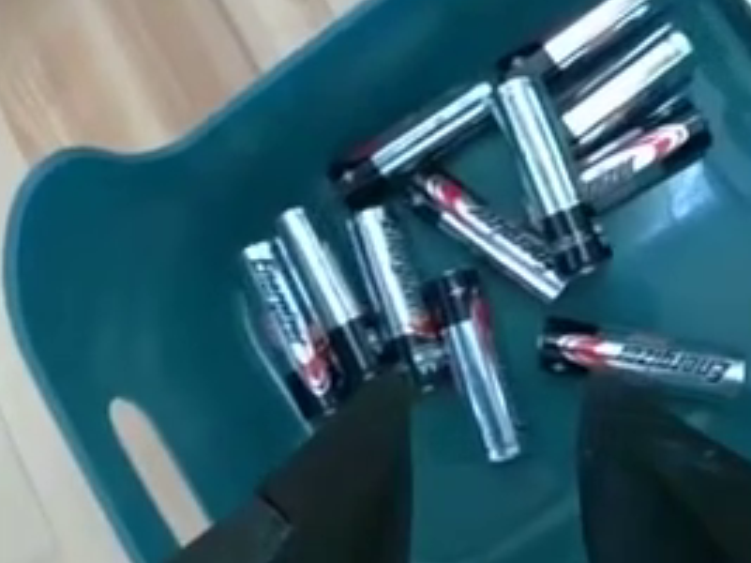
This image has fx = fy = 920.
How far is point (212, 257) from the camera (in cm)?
24.2
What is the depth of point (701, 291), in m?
0.230
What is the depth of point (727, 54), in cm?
23.2
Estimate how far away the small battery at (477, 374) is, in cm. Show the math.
True span ≈ 4.9 cm
Endpoints: (449, 275), (502, 462)
Span in the image = √((502 - 449)² + (462 - 275)²) = 194 px
Distance from the camera = focal length · true span / span in the image = 920 · 4.9 / 194 = 23.2 cm
